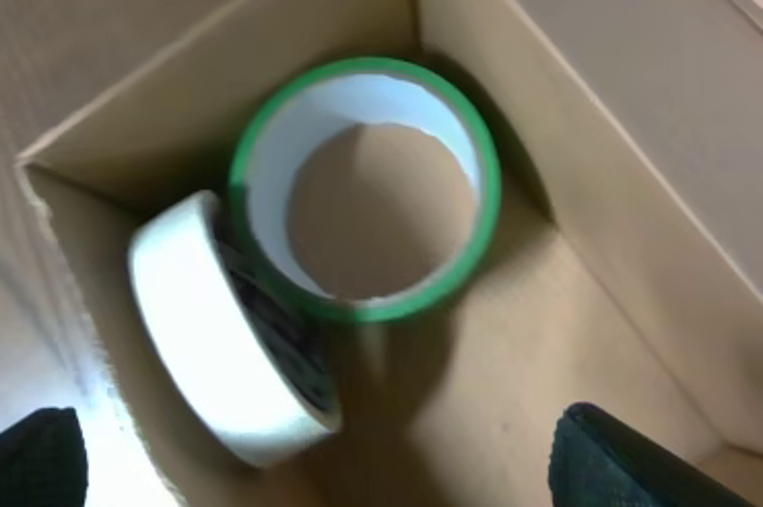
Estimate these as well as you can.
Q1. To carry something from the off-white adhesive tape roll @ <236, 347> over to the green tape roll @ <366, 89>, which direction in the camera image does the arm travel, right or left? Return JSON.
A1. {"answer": "right"}

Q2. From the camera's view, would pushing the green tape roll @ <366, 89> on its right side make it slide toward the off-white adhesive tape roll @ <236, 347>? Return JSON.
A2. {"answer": "yes"}

